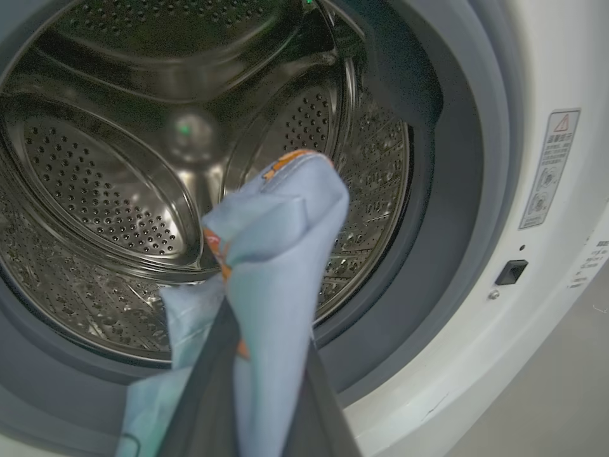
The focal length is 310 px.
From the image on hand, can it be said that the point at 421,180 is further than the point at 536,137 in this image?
Yes

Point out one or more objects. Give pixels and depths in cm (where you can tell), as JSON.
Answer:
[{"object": "shiny perforated steel drum", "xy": [115, 190]}, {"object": "washing machine", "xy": [522, 305], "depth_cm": 26.5}, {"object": "clothes", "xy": [278, 221]}, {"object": "matt grey rubber gasket", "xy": [451, 254], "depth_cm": 22.1}]

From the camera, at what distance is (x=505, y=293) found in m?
0.256

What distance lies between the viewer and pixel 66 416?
15.2 centimetres

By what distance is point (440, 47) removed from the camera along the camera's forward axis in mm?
129

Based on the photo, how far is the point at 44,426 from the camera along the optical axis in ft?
0.448

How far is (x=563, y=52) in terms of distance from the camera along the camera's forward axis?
146mm

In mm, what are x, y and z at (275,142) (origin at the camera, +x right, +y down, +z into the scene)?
(-41, -118, 419)

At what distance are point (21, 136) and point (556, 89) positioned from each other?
0.433 metres

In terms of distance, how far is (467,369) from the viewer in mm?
283

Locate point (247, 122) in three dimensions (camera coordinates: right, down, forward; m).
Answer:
(-0.074, -0.136, 0.390)

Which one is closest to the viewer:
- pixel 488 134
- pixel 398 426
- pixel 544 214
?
pixel 488 134

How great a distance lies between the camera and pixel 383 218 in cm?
29.3

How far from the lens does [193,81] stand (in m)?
0.331

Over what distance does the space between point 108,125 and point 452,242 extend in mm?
366

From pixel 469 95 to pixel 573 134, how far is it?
0.269ft

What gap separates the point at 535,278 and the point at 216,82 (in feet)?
1.169

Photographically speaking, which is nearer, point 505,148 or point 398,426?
point 505,148
